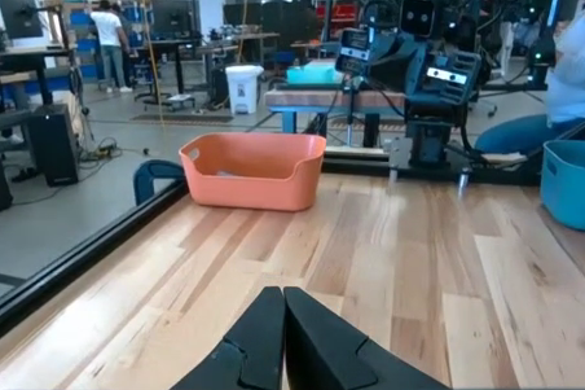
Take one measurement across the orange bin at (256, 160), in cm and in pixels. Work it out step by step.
Real size ≈ 18.8 cm
Opposite edges: (184, 167), (320, 174)
Apparent size = √((320 − 184)² + (174 − 167)²) = 136 px
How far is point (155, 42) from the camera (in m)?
4.775
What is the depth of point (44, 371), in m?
0.324
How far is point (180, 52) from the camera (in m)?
5.055
